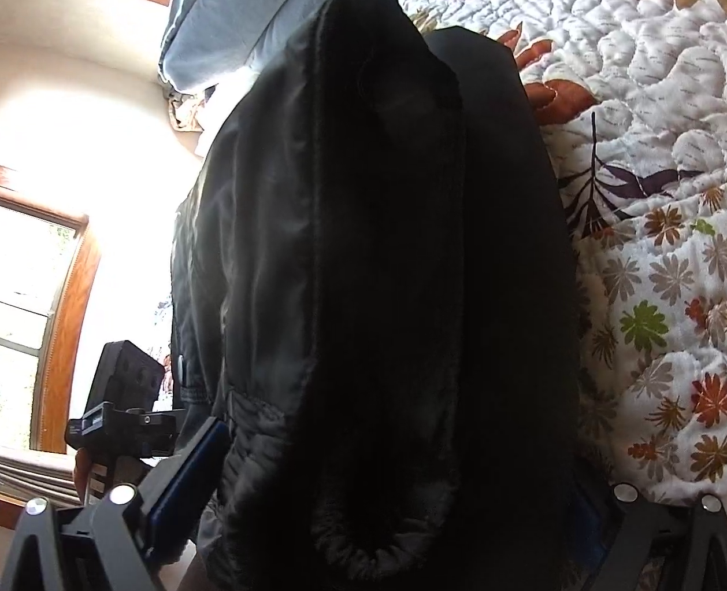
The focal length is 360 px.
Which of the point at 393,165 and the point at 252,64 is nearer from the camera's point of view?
the point at 393,165

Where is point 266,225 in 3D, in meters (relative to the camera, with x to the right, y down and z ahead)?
(-0.021, -0.015, 0.073)

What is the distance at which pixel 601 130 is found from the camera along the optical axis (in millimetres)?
98

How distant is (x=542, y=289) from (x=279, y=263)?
0.197ft

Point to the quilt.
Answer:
(718, 212)

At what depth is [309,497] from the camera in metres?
0.07

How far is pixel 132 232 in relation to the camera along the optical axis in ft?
5.05

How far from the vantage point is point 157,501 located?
63mm

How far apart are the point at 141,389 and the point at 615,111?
14.41 inches

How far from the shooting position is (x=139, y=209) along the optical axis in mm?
1593

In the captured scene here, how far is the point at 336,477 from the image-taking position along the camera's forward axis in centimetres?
6.7

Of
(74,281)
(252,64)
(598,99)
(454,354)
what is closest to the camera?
(454,354)

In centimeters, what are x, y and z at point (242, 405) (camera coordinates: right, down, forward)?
(-2.9, 2.6, 7.8)

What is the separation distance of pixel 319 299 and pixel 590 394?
8.1 centimetres

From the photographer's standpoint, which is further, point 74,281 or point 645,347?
point 74,281

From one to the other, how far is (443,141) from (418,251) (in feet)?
0.08

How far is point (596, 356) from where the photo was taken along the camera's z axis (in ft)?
0.28

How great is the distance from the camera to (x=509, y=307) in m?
0.08
